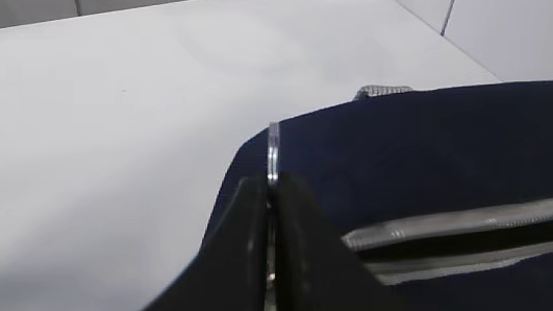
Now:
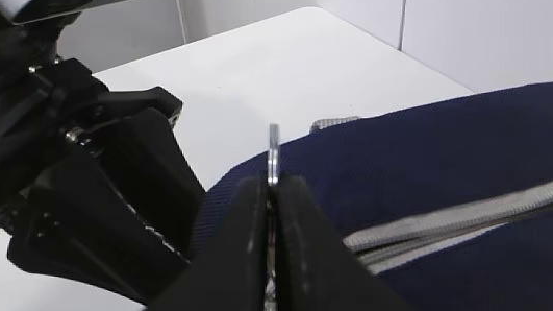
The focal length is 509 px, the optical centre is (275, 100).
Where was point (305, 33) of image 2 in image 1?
[347, 4]
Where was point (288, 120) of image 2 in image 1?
[320, 88]
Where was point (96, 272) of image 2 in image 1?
moved
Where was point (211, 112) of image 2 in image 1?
[243, 68]
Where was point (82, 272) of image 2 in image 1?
moved
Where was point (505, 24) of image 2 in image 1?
out of view
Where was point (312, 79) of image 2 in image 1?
[349, 52]
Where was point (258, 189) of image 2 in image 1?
on the gripper
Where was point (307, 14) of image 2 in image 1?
out of view
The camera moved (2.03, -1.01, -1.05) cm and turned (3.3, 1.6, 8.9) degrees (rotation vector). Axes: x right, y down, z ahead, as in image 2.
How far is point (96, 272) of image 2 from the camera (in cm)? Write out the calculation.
Match in image 1: it moved, so can't triangulate
Depth: about 19.7 cm
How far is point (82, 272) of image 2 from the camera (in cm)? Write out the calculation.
Match in image 1: it moved, so can't triangulate
Depth: about 20.1 cm
